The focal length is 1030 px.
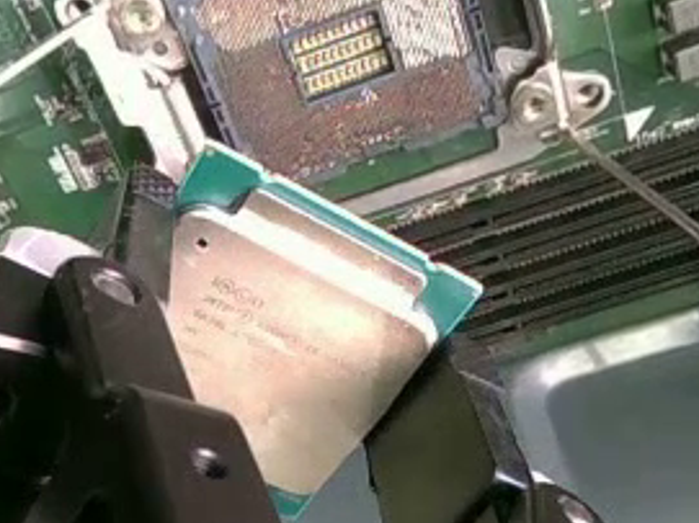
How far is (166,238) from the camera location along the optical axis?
13.9cm

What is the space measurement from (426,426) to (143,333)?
51 millimetres

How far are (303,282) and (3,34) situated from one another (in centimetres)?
10.6

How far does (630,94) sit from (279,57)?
76 mm

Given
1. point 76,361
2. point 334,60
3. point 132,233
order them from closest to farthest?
point 76,361 → point 132,233 → point 334,60

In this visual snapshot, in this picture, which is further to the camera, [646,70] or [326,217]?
[646,70]

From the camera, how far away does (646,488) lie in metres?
0.23

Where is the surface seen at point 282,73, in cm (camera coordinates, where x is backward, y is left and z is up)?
(-21.8, 1.4, 3.9)

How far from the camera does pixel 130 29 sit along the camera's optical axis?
0.681 feet

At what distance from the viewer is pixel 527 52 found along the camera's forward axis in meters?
0.22

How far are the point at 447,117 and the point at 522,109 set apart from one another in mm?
16

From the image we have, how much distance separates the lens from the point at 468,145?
0.23 m

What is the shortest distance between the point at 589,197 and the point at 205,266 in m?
0.12

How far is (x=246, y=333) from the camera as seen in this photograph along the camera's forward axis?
5.83 inches

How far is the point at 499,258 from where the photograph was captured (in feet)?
0.81

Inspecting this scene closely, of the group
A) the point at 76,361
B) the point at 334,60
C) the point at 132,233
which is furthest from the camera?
the point at 334,60

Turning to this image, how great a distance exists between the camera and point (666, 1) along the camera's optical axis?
217mm

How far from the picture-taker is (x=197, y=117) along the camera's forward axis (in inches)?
8.61

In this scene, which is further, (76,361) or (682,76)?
(682,76)

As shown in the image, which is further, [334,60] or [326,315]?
[334,60]

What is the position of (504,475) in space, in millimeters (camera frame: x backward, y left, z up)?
(-126, -19, -26)

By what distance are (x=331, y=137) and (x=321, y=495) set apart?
0.295ft

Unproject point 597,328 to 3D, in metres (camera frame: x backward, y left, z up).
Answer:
(-0.261, -0.060, -0.017)
